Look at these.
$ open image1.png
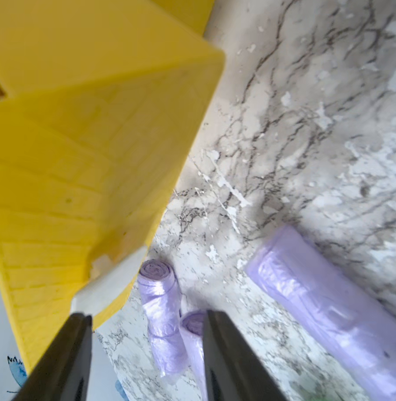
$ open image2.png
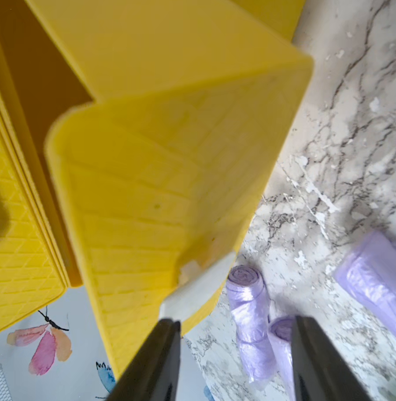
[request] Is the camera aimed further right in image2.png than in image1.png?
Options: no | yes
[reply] no
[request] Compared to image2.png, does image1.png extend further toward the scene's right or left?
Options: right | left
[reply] right
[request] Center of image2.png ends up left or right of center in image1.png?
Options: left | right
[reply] left
